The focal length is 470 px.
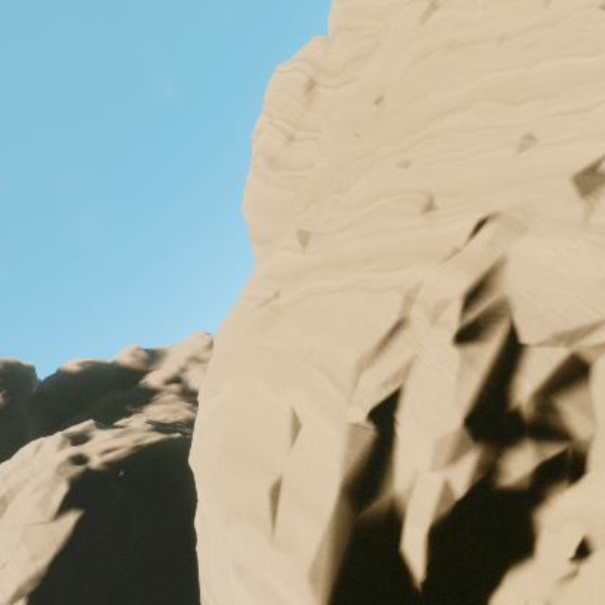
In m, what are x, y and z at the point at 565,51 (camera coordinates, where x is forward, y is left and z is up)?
(12.40, -6.51, 6.36)

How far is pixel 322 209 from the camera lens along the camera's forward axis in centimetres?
1659

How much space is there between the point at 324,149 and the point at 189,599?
4381cm

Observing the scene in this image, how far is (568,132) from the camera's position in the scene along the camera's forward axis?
10512 mm

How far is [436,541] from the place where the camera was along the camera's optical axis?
9109mm

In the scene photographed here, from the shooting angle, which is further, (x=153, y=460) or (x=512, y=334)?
(x=153, y=460)

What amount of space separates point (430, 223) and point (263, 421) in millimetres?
5535

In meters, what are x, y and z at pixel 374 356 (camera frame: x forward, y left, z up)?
(9.26, -1.29, -0.98)

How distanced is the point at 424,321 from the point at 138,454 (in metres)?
48.9

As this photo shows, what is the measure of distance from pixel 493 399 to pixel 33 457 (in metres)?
54.7

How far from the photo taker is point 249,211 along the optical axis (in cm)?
2286

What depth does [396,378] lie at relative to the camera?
915 cm

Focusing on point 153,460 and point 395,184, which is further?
point 153,460

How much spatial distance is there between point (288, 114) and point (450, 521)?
19716 millimetres

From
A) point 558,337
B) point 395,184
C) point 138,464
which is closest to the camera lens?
point 558,337

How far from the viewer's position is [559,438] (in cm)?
878

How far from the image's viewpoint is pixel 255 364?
11.1 meters

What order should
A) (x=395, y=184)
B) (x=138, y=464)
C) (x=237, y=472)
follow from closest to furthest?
(x=237, y=472), (x=395, y=184), (x=138, y=464)

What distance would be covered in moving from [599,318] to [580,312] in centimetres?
27

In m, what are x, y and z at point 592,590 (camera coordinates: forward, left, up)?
(8.59, -4.58, -4.59)

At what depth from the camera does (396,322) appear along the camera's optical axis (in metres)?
9.07

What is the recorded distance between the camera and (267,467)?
32.5 ft
